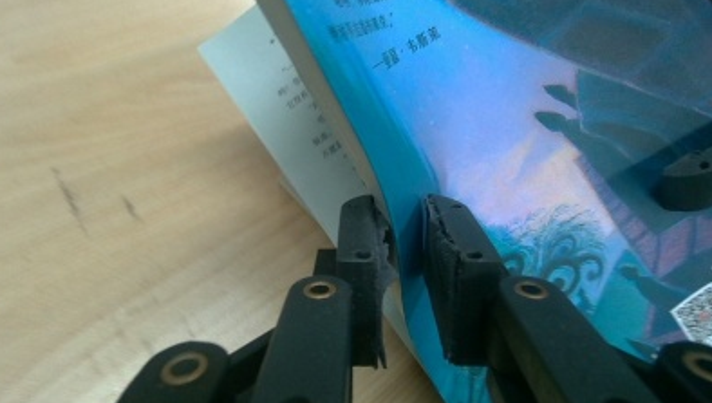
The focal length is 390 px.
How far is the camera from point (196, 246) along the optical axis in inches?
7.44

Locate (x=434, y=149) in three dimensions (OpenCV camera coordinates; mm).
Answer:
(25, -16, 122)

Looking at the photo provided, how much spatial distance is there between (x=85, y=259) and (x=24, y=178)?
0.06 m

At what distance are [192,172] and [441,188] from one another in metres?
0.14

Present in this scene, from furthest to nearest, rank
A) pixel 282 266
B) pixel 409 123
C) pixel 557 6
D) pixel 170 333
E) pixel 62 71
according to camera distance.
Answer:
1. pixel 62 71
2. pixel 282 266
3. pixel 170 333
4. pixel 557 6
5. pixel 409 123

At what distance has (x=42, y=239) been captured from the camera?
0.581 feet

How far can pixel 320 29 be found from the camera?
0.09 meters

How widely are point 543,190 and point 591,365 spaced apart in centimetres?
10.1

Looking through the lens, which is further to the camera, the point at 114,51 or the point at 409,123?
the point at 114,51

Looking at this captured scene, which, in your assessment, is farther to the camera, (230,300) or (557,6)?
(230,300)

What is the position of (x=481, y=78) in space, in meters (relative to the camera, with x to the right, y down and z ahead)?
(0.042, -0.041, 0.130)

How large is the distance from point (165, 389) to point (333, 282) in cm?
3.1

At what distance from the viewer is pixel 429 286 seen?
3.77 inches

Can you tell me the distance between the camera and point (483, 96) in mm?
129

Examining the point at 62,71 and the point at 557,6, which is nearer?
the point at 557,6

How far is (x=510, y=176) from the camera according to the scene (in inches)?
5.34

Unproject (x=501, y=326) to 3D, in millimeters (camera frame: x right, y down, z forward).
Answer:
(25, 22, 67)

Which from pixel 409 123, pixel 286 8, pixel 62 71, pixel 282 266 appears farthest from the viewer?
pixel 62 71

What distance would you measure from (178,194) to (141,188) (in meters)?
0.02

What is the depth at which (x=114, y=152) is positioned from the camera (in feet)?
0.67

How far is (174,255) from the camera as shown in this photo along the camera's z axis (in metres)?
0.18

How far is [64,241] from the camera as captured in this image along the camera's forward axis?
178mm
